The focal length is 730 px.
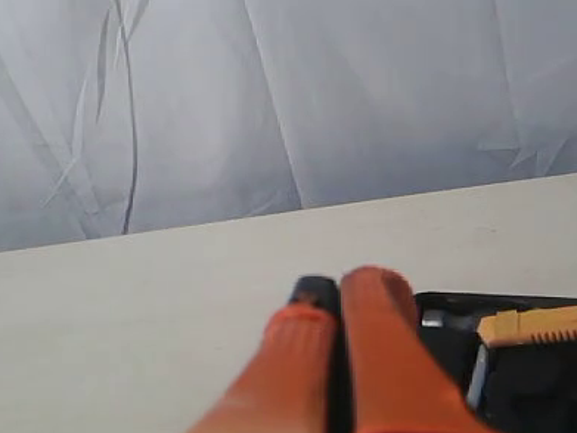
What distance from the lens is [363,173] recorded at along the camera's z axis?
743 millimetres

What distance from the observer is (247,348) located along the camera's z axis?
0.542 m

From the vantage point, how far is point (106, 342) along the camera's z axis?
60.2 cm

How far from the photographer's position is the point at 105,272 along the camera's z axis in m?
0.712

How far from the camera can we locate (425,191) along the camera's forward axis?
740mm

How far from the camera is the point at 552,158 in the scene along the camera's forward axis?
0.689 meters

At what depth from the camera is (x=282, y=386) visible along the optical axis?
0.086m

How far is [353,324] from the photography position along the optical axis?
0.100m

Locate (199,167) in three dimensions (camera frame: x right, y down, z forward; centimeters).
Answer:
(-9.5, -5.3, 78.8)

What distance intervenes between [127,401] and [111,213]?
0.357 meters

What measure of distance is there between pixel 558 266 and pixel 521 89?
8.26 inches

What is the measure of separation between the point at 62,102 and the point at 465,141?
0.428 m

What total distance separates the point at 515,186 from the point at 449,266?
136 mm

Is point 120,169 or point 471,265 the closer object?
point 471,265

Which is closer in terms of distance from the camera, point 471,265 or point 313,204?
point 471,265

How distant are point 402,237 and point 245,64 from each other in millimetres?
240

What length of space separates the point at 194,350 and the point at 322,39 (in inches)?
12.30

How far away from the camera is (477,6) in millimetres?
633

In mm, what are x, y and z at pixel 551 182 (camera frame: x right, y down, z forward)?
(234, -30, 636)

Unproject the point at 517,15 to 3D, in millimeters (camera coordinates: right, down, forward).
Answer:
(206, -180, 629)
